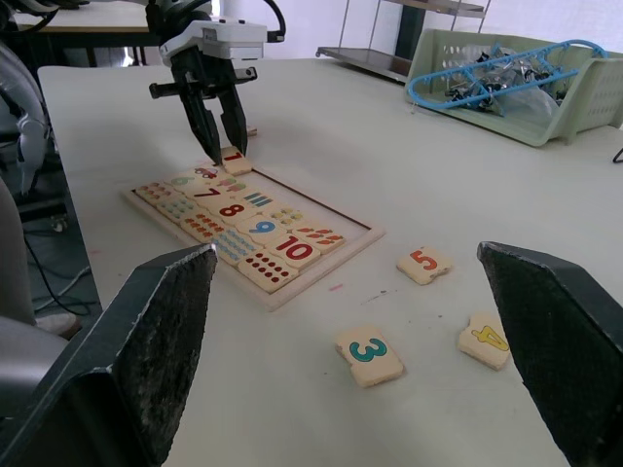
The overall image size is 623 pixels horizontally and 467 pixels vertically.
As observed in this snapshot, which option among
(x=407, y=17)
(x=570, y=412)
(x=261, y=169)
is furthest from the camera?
(x=407, y=17)

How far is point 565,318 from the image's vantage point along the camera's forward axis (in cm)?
6.9

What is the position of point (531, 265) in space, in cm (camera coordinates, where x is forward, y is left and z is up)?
(8.0, -4.7, -0.7)

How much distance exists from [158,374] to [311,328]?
0.539 ft

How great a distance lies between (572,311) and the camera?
67 millimetres

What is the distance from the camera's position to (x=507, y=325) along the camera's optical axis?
90 mm

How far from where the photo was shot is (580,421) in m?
0.066

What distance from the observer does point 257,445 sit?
0.167 meters

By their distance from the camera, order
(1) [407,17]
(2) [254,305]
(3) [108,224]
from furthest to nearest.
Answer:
(1) [407,17], (3) [108,224], (2) [254,305]

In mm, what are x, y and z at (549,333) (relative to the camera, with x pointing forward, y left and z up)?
(73, -47, -20)

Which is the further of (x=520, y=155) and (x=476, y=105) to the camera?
(x=476, y=105)

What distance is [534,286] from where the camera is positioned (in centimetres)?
7.8

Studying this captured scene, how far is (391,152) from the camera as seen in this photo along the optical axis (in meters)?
0.458

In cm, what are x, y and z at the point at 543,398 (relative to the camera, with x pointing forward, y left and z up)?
(7.5, -4.7, -3.4)

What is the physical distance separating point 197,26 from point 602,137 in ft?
1.926

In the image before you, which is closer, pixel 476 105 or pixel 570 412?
pixel 570 412

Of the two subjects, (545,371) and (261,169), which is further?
(261,169)

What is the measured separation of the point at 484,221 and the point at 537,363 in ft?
0.928

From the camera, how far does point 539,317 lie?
0.251 feet

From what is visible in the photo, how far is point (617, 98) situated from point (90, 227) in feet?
2.357

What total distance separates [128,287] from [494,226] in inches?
12.81

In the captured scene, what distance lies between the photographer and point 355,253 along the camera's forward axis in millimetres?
288

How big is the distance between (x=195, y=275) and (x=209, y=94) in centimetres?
34.2
